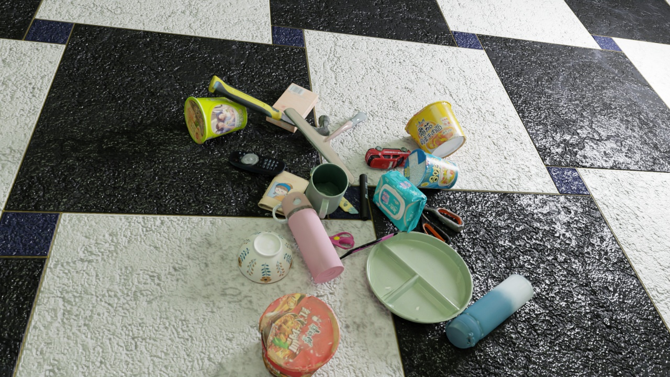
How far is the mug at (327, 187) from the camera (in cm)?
106.3
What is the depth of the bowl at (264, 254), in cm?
97.2
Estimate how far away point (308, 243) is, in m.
0.966
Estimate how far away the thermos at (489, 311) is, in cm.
99.2
